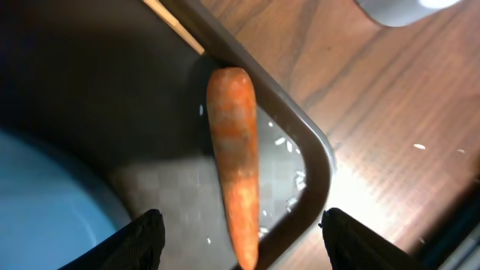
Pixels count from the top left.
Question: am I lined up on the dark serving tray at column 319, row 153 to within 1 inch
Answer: No

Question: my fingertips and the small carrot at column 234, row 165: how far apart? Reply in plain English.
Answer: Straight-line range from the fingertips to the small carrot at column 234, row 165: 1.6 inches.

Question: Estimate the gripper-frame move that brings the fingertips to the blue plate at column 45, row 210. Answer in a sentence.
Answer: The hand-frame displacement from the fingertips to the blue plate at column 45, row 210 is 4.5 inches to the left, 1.2 inches down and 1.4 inches forward.

